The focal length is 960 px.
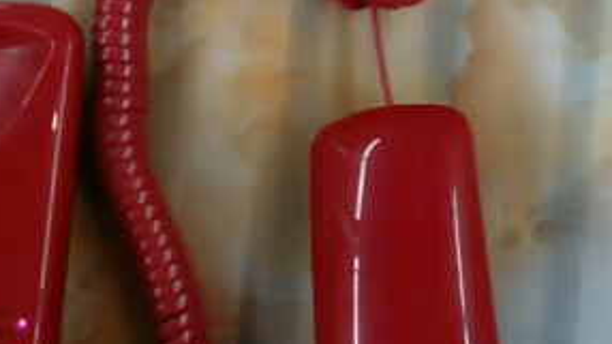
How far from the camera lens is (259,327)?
0.911ft

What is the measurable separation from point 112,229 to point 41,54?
52 millimetres

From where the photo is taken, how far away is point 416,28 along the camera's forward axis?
276mm

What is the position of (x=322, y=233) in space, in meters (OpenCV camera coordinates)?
(0.003, 0.013, 0.196)

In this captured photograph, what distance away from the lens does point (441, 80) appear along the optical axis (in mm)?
274

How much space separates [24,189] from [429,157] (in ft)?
0.381

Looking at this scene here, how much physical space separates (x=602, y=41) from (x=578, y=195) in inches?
1.74

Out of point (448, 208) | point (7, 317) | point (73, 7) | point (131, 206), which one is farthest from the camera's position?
point (73, 7)

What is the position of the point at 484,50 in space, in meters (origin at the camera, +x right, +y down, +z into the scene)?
(0.051, -0.035, 0.273)

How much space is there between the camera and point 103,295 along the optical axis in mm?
282

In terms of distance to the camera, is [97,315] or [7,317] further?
[97,315]

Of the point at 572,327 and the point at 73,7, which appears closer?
the point at 572,327

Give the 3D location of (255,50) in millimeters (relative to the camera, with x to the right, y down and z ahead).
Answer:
(-14, -35, 284)

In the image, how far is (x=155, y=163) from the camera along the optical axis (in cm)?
28.6

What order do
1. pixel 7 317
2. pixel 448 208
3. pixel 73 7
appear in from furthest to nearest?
1. pixel 73 7
2. pixel 7 317
3. pixel 448 208

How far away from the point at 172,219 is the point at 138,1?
0.202 feet

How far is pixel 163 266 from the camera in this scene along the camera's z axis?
27.0cm

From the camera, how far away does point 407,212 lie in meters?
0.191

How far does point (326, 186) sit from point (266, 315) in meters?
0.090

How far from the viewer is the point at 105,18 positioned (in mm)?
277

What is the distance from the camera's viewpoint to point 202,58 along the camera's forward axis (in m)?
0.286

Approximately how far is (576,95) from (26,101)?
0.488ft

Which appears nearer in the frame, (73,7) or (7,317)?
(7,317)
